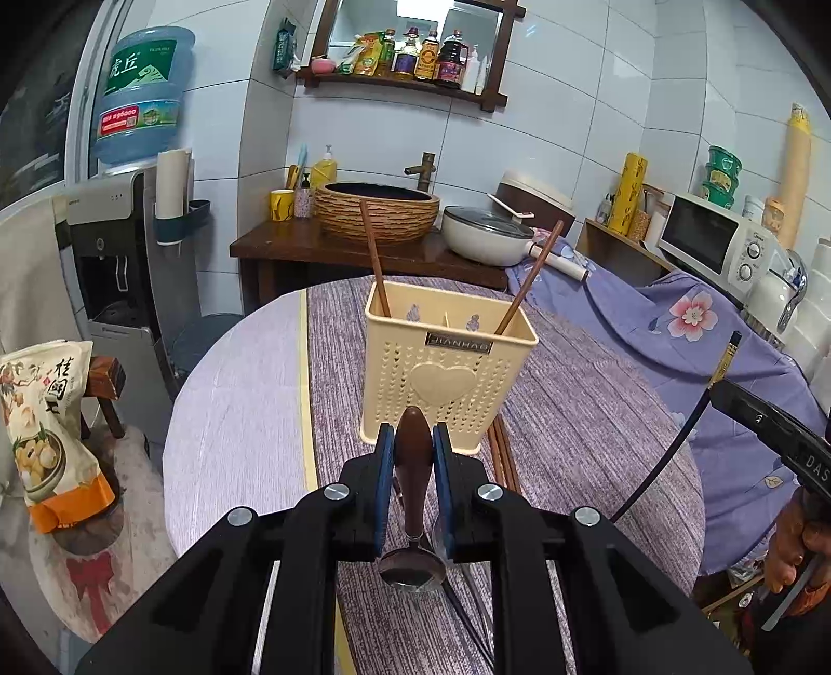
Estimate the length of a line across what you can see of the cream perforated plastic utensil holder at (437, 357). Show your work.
Real size ~ 12.9 cm
Edges: (366, 361), (515, 377)
Apparent size = sqrt((515 - 366)**2 + (377 - 361)**2) = 150 px
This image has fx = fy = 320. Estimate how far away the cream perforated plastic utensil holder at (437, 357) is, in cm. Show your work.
Distance from the camera = focal length * real size / apparent size = 320 * 12.9 / 150 = 27.5 cm
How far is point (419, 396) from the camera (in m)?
0.285
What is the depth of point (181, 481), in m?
0.230
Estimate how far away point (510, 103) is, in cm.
91.4
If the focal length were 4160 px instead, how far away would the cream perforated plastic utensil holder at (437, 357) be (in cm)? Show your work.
Distance from the camera = focal length * real size / apparent size = 4160 * 12.9 / 150 = 357.8 cm
